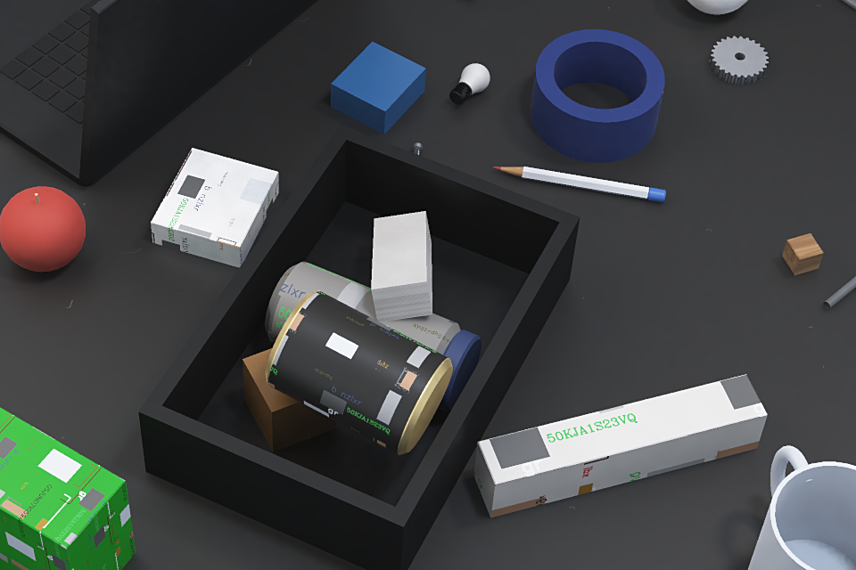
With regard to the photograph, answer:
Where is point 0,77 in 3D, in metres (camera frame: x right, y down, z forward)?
(-0.349, -0.170, 1.606)

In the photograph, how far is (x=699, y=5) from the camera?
5.517 ft

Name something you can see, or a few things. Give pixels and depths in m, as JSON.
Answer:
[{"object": "block", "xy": [802, 254], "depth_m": 1.516}]

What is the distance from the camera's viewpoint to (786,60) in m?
1.68

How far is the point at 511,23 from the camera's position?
168.9 cm

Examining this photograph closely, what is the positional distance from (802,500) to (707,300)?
0.741ft

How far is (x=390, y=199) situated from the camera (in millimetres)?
1525

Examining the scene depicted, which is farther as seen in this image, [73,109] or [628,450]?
[73,109]

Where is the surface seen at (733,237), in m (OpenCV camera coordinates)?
(0.241, -0.038, 1.551)

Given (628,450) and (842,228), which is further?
(842,228)

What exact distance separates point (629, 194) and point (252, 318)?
328 millimetres

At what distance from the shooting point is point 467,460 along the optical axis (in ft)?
4.61

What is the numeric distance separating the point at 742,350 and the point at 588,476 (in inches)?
7.21

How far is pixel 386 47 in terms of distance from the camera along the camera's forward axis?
1664mm

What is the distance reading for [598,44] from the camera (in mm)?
1614

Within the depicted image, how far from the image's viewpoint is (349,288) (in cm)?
141.9

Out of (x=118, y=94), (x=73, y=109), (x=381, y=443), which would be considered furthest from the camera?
(x=73, y=109)

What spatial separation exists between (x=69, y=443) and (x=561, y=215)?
39.5 centimetres
